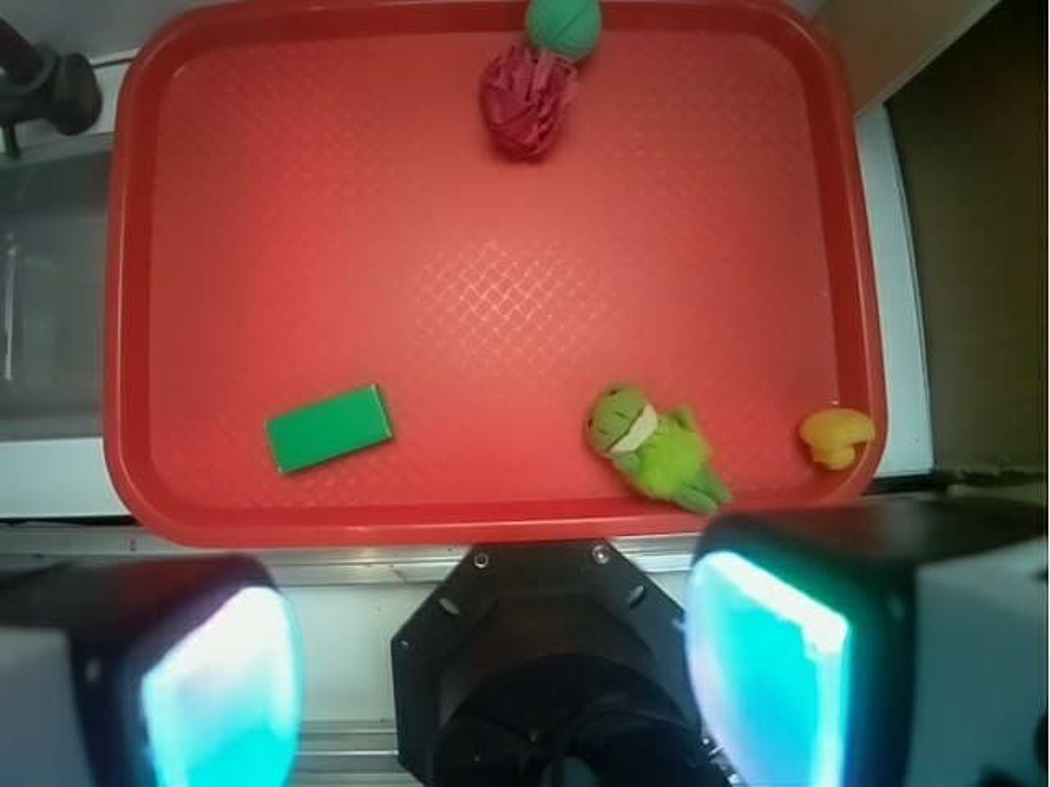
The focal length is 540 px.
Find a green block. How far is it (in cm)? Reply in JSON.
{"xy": [330, 425], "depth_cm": 27.7}
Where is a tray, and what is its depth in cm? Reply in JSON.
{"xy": [197, 197], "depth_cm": 29.0}
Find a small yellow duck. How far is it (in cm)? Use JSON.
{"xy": [837, 436], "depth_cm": 27.6}
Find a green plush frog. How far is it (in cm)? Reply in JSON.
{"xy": [652, 446], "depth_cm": 26.8}
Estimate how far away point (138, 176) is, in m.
0.286
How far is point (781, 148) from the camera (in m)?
0.304
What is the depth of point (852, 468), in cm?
28.1
